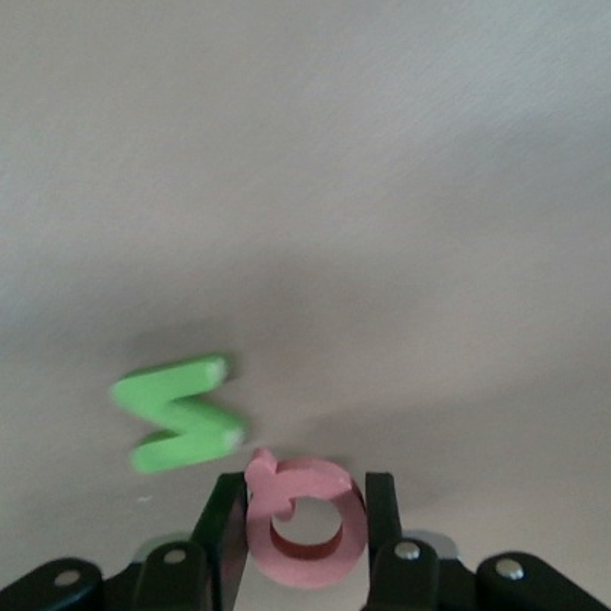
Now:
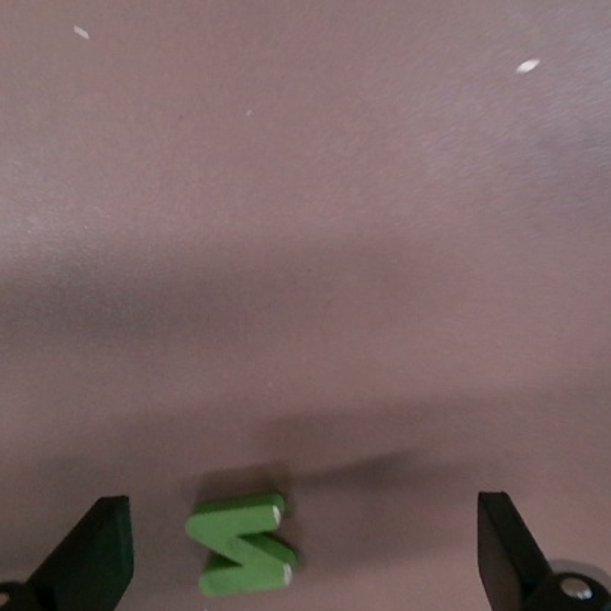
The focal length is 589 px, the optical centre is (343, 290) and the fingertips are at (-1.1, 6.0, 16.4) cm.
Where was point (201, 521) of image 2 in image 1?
[130, 386]
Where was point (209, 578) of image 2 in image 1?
[145, 452]
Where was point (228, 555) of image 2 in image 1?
[163, 425]
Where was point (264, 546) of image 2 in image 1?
[204, 412]
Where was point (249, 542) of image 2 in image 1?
[187, 407]
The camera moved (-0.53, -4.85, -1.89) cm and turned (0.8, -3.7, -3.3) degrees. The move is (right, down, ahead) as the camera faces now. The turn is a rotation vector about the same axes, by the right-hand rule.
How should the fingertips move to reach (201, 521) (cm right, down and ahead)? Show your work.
Same point in image 1: (130, 386)
Lens distortion: small
With the camera's turn undone = (130, 386) rotated by (-0.8, 3.7, 3.3) degrees = (166, 381)
Disparity in y = 381 - 521 = -140 px
Pixels from centre = 381 - 290 = 91 px
Depth = (focal length * move down - pixels from centre * move ahead) / disparity = (589 * (-4.85) - 91 * (-1.89)) / (-140) = (-2856.65 - (-171.99)) / (-140) = -2684.66 / (-140) = 19.2 cm
Right of the camera = (x - centre x) * depth / focal length = (201 - 343) * 19.2 / 589 = -4.6 cm
Down from the camera = (y - centre y) * depth / focal length = (521 - 290) * 19.2 / 589 = 7.5 cm
From the fingertips = (right, down, depth) - fingertips = (-4.6, 7.5, 19.2) - (-1.1, 6.0, 16.4) = (-3.5, 1.5, 2.8) cm
Between the fingers? no
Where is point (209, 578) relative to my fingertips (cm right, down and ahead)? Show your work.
Same point in image 1: (145, 452)
Lens distortion: small
With the camera's turn undone = (145, 452) rotated by (-0.8, 3.7, 3.3) degrees = (177, 447)
Disparity in y = 447 - 578 = -131 px
Pixels from centre = 447 - 290 = 157 px
Depth = (focal length * move down - pixels from centre * move ahead) / disparity = (589 * (-4.85) - 157 * (-1.89)) / (-131) = (-2856.65 - (-296.73)) / (-131) = -2559.92 / (-131) = 19.5 cm
Right of the camera = (x - centre x) * depth / focal length = (209 - 343) * 19.5 / 589 = -4.4 cm
Down from the camera = (y - centre y) * depth / focal length = (578 - 290) * 19.5 / 589 = 9.5 cm
From the fingertips = (right, down, depth) - fingertips = (-4.4, 9.5, 19.5) - (-1.1, 6.0, 16.4) = (-3.3, 3.5, 3.1) cm
Between the fingers? no
